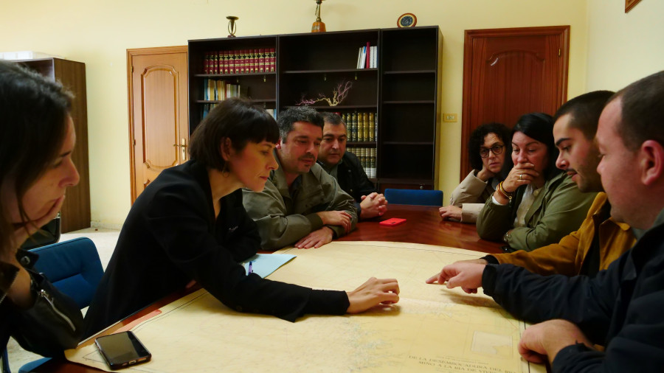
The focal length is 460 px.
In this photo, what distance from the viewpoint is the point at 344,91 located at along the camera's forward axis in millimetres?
5055

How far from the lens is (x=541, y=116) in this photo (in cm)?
201

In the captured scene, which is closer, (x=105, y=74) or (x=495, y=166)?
(x=495, y=166)

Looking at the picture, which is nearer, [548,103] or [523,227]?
[523,227]

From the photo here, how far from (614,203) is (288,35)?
4344 mm

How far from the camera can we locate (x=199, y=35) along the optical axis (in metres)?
5.54

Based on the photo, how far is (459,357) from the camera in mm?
923

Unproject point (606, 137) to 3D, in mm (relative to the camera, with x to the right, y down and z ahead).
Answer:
(538, -96, 904)

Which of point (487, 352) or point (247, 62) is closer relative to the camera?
point (487, 352)

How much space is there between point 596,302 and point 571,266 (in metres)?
0.42

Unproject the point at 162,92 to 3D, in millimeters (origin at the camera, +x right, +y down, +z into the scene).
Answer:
(-2094, -1164, 5699)

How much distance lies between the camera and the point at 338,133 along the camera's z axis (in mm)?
3480

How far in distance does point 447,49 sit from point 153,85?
140 inches

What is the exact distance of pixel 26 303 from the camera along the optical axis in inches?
37.0

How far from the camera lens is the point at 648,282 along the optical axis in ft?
2.38

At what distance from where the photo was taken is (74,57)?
6.00 metres

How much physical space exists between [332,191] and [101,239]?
13.2ft

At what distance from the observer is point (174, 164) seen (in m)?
5.82

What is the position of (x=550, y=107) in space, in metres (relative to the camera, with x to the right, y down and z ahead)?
(2.16, -0.78, 4.56)

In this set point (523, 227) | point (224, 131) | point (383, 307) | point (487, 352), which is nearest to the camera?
point (487, 352)

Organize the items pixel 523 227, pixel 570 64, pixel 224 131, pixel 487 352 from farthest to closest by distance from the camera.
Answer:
pixel 570 64 → pixel 523 227 → pixel 224 131 → pixel 487 352

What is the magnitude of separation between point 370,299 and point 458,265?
34 centimetres

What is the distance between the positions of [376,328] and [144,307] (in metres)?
0.60
